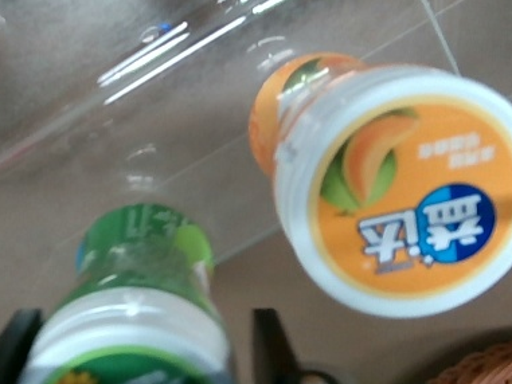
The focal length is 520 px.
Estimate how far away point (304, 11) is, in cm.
18.1
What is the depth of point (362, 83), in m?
0.11
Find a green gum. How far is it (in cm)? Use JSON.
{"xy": [126, 381], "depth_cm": 11.5}
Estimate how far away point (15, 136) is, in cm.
33.9
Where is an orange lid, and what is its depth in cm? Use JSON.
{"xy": [405, 187], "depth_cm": 10.6}
